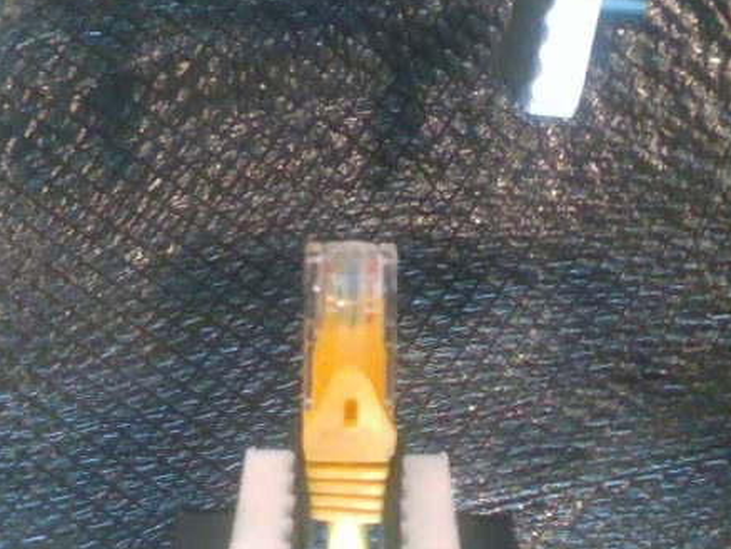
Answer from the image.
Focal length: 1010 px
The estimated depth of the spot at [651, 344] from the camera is forty centimetres.
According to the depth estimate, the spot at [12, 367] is thirty-nine centimetres from the camera.
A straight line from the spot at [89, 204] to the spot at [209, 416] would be ten centimetres long.
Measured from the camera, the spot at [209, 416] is thirty-nine centimetres away.
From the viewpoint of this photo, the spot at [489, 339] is forty centimetres away.
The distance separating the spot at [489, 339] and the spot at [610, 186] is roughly eight centimetres.
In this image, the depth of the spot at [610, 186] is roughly forty-one centimetres.
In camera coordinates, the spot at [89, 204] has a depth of forty centimetres.
